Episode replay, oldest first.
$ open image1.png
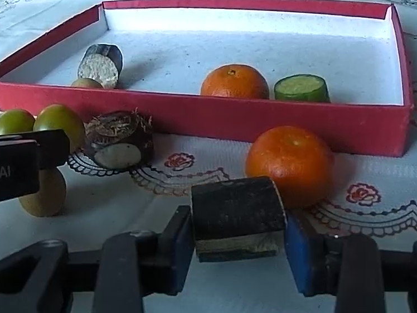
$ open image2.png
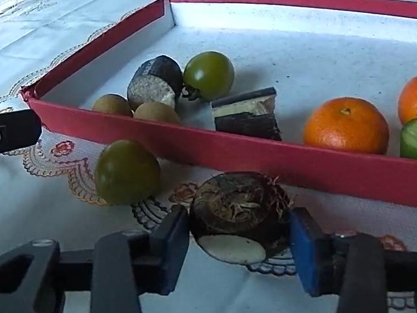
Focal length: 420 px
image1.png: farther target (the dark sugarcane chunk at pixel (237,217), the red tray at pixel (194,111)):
The red tray
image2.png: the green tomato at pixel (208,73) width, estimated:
3.4 centimetres
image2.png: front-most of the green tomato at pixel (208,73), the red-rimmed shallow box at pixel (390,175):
The red-rimmed shallow box
